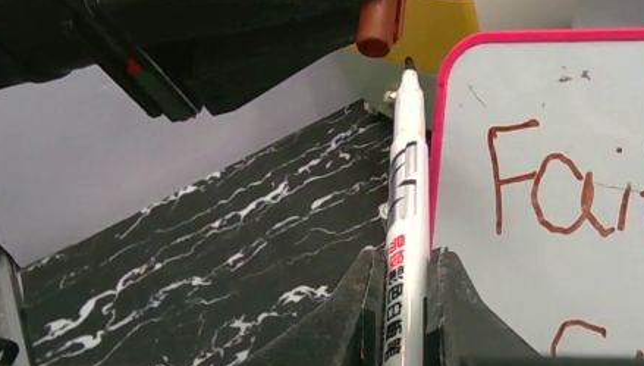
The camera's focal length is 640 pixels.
Question: Estimate depth: the spot at 502,230. I need it in m. Leave out the unit.
Answer: 0.300

Question: The marker near 405,199 — depth in m? Leave out the unit.
Answer: 0.152

Question: What is the distance between the camera and the spot at 515,277 in m? Leave out the unit.
Answer: 0.295

Question: Which is nearer to the camera, would you say: the spot at 25,259 or the spot at 93,321?
Answer: spot at 93,321

Question: Say the depth of the spot at 60,91. I need it in m. Leave out the unit.
Answer: 0.705

Question: Find out if the spot at 107,259 is farther than 0.4 meters from the camera
Reply YES or NO.
Answer: YES.

